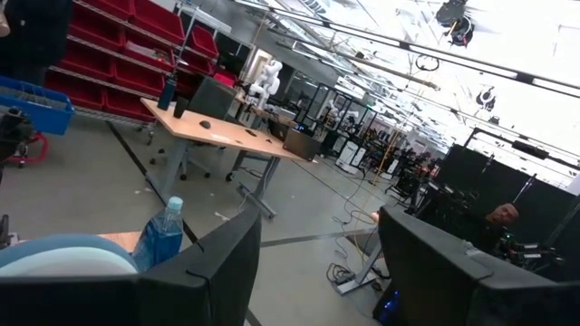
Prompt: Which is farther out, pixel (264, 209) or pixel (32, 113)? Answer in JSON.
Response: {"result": "pixel (264, 209)"}

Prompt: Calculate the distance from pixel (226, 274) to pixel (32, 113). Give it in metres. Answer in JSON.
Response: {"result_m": 2.58}

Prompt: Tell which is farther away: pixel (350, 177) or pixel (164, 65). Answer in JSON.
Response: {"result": "pixel (350, 177)"}

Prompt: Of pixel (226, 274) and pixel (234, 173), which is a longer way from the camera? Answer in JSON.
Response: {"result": "pixel (234, 173)"}

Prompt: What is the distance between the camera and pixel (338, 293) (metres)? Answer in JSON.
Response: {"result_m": 2.53}

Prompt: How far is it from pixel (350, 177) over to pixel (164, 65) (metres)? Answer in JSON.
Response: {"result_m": 3.85}

